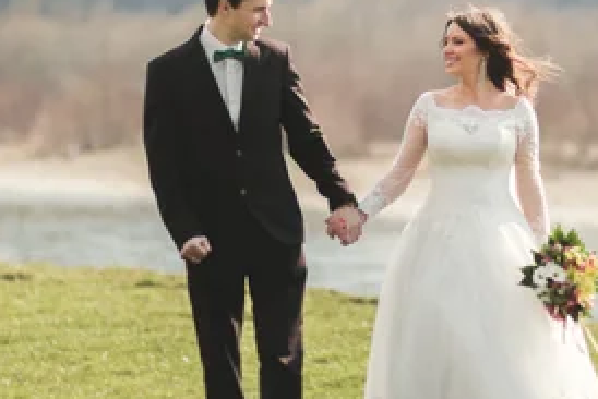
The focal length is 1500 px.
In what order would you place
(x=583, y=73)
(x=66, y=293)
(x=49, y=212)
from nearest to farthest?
(x=66, y=293) < (x=49, y=212) < (x=583, y=73)

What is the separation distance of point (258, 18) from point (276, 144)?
0.78 m

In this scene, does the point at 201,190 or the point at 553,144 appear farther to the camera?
the point at 553,144

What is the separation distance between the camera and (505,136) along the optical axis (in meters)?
8.70

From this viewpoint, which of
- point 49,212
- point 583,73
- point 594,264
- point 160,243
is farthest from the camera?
point 583,73

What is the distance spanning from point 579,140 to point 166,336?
1971 inches

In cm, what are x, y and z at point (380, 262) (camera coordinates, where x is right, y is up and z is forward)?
(186, -143, 3406)

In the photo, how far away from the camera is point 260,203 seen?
8.41m

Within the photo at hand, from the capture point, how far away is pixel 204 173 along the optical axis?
8465 millimetres

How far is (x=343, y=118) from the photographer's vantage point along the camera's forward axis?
235ft

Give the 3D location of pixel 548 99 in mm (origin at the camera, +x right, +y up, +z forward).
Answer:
(11393, 4568, 67851)

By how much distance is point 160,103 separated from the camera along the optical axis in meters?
8.38

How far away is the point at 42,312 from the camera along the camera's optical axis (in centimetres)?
1731

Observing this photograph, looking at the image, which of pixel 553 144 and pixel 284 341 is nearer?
pixel 284 341

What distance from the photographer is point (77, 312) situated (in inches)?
680

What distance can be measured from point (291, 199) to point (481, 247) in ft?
3.67

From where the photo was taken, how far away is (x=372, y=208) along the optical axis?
9010 millimetres

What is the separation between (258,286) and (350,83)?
2588 inches

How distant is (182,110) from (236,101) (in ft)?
1.01

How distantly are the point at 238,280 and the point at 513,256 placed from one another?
5.17ft

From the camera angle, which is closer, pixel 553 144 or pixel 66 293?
pixel 66 293

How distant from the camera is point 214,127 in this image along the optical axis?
27.6ft

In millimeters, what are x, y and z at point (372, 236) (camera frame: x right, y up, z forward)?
(2077, -1052, 42614)
